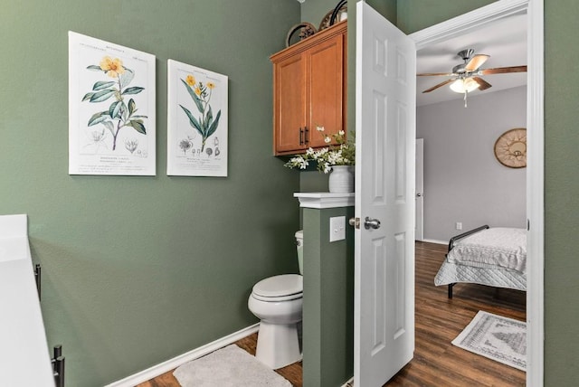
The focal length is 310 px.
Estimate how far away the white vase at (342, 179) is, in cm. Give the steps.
Edge pixels: (341, 165), (341, 193)
Physical size ≈ 16.2 cm
Apparent size = 193 - 165 = 28 px
Distance = focal length * physical size / apparent size = 310 * 16.2 / 28 = 179.4 cm
